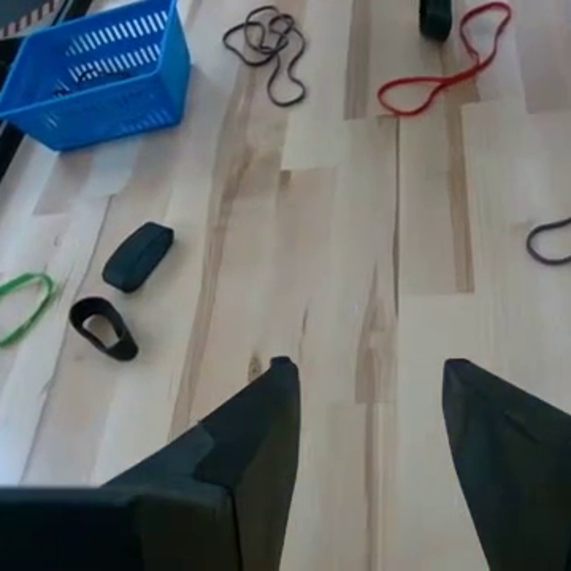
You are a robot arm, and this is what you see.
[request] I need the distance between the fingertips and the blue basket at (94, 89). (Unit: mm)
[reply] 381 mm
